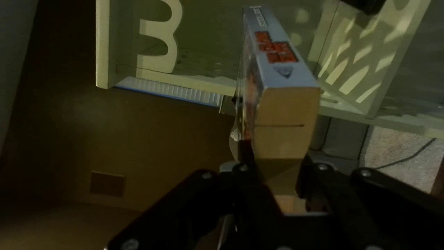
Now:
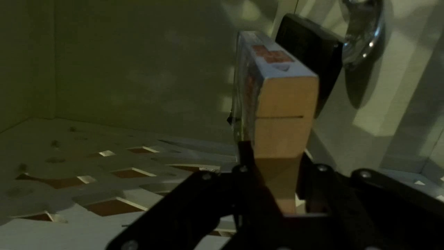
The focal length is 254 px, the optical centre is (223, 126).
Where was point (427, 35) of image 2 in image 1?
out of view
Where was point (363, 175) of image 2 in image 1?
on the gripper
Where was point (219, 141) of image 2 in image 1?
hidden
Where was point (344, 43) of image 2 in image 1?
out of view
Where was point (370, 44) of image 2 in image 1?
out of view
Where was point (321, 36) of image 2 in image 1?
out of view
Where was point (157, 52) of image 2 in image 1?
out of view
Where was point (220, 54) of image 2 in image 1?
out of view
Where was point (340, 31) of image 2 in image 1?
out of view
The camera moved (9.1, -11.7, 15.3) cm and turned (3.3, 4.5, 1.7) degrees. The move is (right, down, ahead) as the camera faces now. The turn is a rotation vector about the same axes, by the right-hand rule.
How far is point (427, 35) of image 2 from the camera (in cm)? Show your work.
In image 1: out of view, so can't triangulate
Depth ≈ 14.0 cm
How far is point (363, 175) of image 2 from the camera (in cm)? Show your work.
In image 1: it moves with the camera, so can't triangulate
Depth ≈ 11.9 cm
